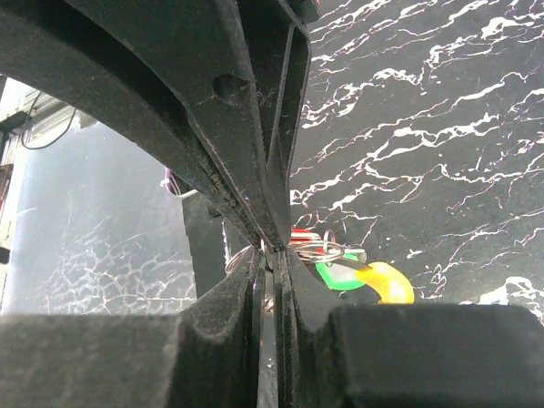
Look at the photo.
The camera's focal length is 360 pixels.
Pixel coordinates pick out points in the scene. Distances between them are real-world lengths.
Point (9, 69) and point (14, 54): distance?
0.6 cm
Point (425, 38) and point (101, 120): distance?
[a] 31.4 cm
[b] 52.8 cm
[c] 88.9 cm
b
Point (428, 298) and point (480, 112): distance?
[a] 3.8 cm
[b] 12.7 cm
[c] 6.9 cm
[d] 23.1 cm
d
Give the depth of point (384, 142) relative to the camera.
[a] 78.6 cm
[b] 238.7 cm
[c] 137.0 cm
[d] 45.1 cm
d
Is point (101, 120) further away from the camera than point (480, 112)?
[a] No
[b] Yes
a
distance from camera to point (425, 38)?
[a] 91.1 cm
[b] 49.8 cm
b
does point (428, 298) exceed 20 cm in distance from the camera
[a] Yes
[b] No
a
